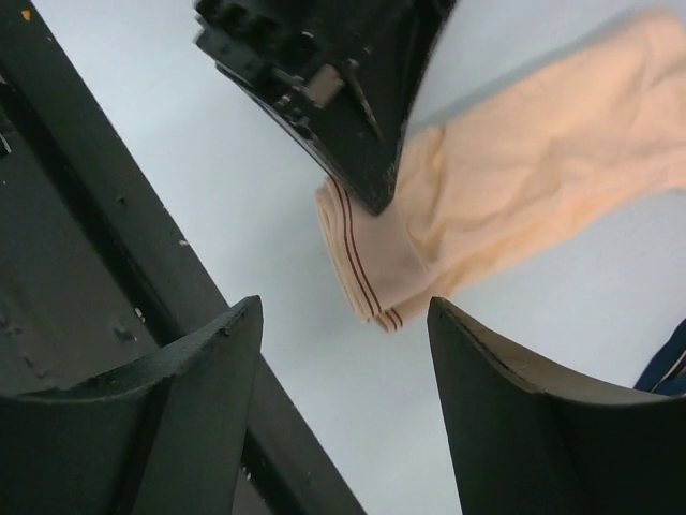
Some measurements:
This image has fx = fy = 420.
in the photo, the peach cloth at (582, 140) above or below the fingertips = above
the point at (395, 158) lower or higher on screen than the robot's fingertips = higher
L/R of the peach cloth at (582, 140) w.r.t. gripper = right
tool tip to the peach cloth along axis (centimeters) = 11.1
